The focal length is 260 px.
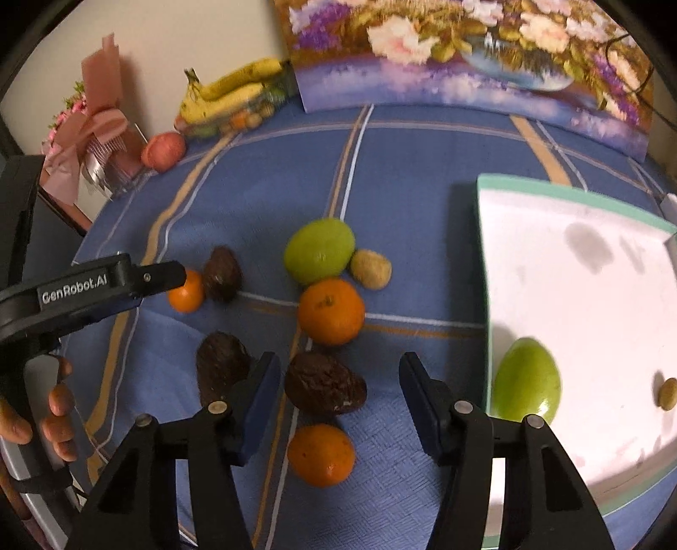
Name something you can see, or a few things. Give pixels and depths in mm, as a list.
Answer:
- dark avocado (324,389): 124 mm

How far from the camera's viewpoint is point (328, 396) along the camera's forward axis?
0.403 feet

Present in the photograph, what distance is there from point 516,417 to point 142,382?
27.2cm

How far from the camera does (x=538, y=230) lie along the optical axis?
15.1cm

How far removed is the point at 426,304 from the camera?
6.04 inches

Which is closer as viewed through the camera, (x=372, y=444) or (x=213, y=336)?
(x=372, y=444)

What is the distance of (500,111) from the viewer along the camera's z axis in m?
0.230

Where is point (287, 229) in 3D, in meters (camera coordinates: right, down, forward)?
(-0.041, -0.050, 0.206)

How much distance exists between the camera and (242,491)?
122mm

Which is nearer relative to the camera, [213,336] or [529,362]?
[529,362]

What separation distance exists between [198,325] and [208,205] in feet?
0.474

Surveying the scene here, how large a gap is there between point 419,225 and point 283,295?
11.0cm

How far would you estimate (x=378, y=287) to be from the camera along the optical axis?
16.0 cm

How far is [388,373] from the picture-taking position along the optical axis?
0.463ft

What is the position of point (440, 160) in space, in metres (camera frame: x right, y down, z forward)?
(0.094, -0.119, 0.203)

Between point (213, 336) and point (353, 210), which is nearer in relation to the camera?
point (213, 336)

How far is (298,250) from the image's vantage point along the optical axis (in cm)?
15.5

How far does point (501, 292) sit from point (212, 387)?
0.190 metres
